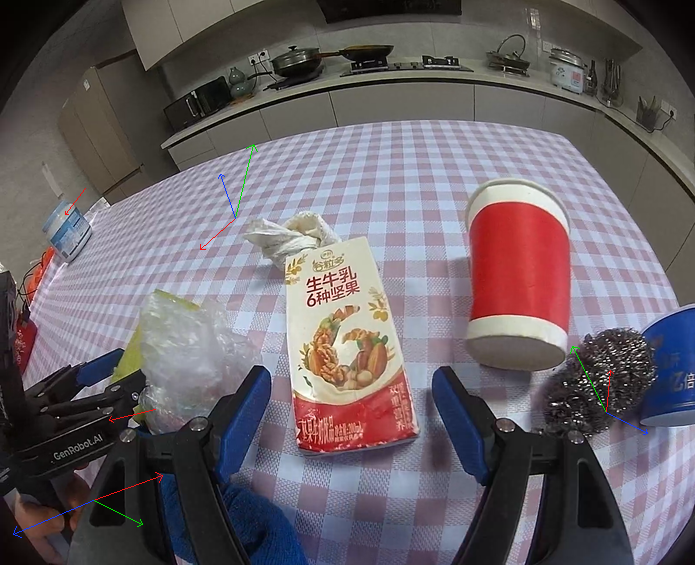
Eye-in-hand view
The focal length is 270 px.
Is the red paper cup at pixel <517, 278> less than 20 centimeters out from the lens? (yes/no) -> yes
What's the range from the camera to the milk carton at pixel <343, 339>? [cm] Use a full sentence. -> The range from the camera to the milk carton at pixel <343, 339> is 11.6 centimeters.
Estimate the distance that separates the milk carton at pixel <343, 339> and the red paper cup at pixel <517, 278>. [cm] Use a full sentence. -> The milk carton at pixel <343, 339> and the red paper cup at pixel <517, 278> are 7.9 centimeters apart.
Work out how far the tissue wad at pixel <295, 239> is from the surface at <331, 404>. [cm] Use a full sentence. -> The tissue wad at pixel <295, 239> and the surface at <331, 404> sit about 11.2 centimeters from each other.
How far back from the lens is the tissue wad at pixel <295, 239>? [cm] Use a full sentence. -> Along the camera's viewing axis, the tissue wad at pixel <295, 239> is 17.3 centimeters out.
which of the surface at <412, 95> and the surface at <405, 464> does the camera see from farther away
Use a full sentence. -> Between the surface at <412, 95> and the surface at <405, 464>, the object deeper in the scene is the surface at <412, 95>.
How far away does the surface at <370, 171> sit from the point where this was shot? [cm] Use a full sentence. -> Seen from the camera, the surface at <370, 171> lies at a depth of 25.4 centimeters.
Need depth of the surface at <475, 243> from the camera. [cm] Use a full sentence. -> The camera is separated from the surface at <475, 243> by 11.8 centimeters.
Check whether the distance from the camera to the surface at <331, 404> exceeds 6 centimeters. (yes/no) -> yes
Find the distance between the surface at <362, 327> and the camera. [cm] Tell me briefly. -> The surface at <362, 327> is at a depth of 11.7 centimeters.
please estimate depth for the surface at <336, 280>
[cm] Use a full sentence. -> The surface at <336, 280> has a depth from the camera of 13.5 centimeters.
